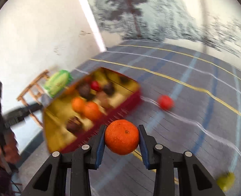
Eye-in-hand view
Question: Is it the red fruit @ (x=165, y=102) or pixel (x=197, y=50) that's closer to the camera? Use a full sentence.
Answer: Of the red fruit @ (x=165, y=102) and pixel (x=197, y=50), the lower depth value goes to the red fruit @ (x=165, y=102).

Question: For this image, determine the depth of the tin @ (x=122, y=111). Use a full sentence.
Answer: Looking through the camera, the tin @ (x=122, y=111) is about 20.2 centimetres away.

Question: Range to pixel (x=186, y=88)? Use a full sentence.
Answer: In camera coordinates, pixel (x=186, y=88) has a depth of 22.4 centimetres.

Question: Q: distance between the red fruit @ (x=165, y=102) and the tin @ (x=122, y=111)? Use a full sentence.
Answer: The distance from the red fruit @ (x=165, y=102) to the tin @ (x=122, y=111) is 8.8 centimetres.

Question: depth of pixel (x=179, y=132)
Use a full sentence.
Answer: In camera coordinates, pixel (x=179, y=132) has a depth of 15.6 centimetres.

